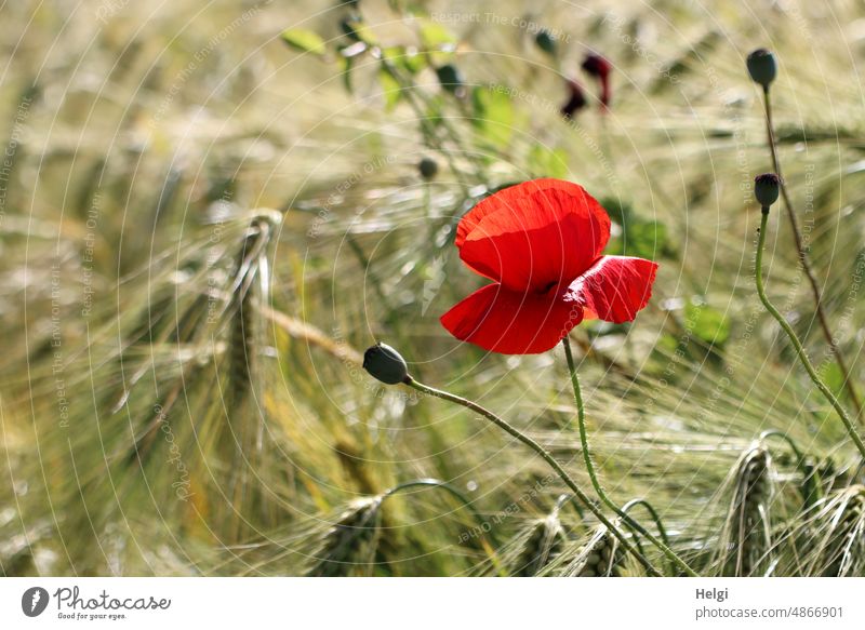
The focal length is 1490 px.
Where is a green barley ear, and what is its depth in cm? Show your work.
Position in the image: (244, 303)
Edge pixels: (236, 402), (262, 214)
Span in pixels = sqrt((262 - 236)^2 + (402 - 214)^2) = 190 px
Real span: about 8.0 cm
Distance = focal length * real span / span in pixels = 1490 * 8.0 / 190 = 62.7 cm
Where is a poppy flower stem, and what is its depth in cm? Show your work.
Position in the image: (543, 456)
Edge pixels: (407, 376), (660, 573)
Span in pixels = sqrt((660 - 407)^2 + (573 - 376)^2) = 321 px
Real span: about 10.2 cm
Distance = focal length * real span / span in pixels = 1490 * 10.2 / 321 = 47.3 cm
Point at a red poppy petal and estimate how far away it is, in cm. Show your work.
Position in the image: (534, 235)
Edge pixels: (457, 246), (609, 222)
Span in pixels = sqrt((609 - 457)^2 + (246 - 222)^2) = 154 px
Real span: about 5.1 cm
Distance = focal length * real span / span in pixels = 1490 * 5.1 / 154 = 49.3 cm
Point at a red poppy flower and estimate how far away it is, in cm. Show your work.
Position in the image: (543, 268)
Edge pixels: (441, 318), (655, 264)
Span in pixels = sqrt((655 - 441)^2 + (318 - 264)^2) = 221 px
Real span: about 7.3 cm
Distance = focal length * real span / span in pixels = 1490 * 7.3 / 221 = 49.2 cm
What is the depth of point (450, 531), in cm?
63.2
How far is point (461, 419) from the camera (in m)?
0.691
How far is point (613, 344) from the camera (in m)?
0.678
